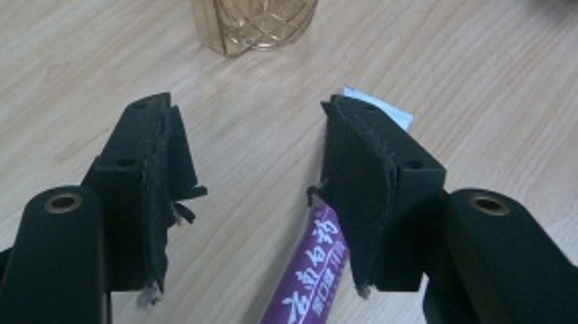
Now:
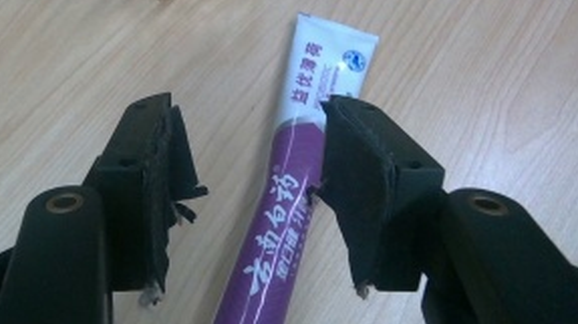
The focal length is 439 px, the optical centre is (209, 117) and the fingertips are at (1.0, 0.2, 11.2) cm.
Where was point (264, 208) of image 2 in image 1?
[305, 248]
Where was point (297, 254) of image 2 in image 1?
[331, 294]
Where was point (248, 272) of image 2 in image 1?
[287, 303]
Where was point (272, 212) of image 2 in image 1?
[313, 252]
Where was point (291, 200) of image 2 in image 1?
[330, 244]
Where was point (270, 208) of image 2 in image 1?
[311, 248]
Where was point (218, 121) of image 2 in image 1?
[264, 169]
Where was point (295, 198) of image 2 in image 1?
[333, 242]
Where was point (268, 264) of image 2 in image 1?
[306, 298]
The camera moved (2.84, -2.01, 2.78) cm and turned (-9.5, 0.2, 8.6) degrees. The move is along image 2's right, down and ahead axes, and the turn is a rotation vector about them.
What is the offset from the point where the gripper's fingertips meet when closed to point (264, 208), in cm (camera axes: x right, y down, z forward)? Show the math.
In image 1: (305, 248)
Lens distortion: small
Corrected for the turn = (305, 248) rotated by (9.5, -0.2, -8.6) degrees = (313, 157)
Disparity in y = 157 - 208 = -51 px
Pixels from centre = 157 - 117 = 40 px
Depth = (focal length * move down - pixels from centre * move ahead) / disparity = (439 * (-2.01) - 40 * 2.78) / (-51) = (-882.39 - 111.2) / (-51) = -993.59 / (-51) = 19.5 cm
Right of the camera = (x - centre x) * depth / focal length = (264 - 209) * 19.5 / 439 = 2.4 cm
Down from the camera = (y - centre y) * depth / focal length = (208 - 117) * 19.5 / 439 = 4.0 cm
From the fingertips = (right, down, depth) - fingertips = (2.4, 4.0, 19.5) - (1.0, 0.2, 11.2) = (1.4, 3.8, 8.3) cm
Between the fingers? no
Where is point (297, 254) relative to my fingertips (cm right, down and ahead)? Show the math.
In image 1: (331, 294)
Lens distortion: small
Corrected for the turn = (331, 294) rotated by (9.5, -0.2, -8.6) degrees = (342, 195)
Disparity in y = 195 - 254 = -59 px
Pixels from centre = 195 - 117 = 78 px
Depth = (focal length * move down - pixels from centre * move ahead) / disparity = (439 * (-2.01) - 78 * 2.78) / (-59) = (-882.39 - 216.84) / (-59) = -1099.23 / (-59) = 18.6 cm
Right of the camera = (x - centre x) * depth / focal length = (297 - 209) * 18.6 / 439 = 3.7 cm
Down from the camera = (y - centre y) * depth / focal length = (254 - 117) * 18.6 / 439 = 5.8 cm
From the fingertips = (right, down, depth) - fingertips = (3.7, 5.8, 18.6) - (1.0, 0.2, 11.2) = (2.7, 5.6, 7.4) cm
Between the fingers? no
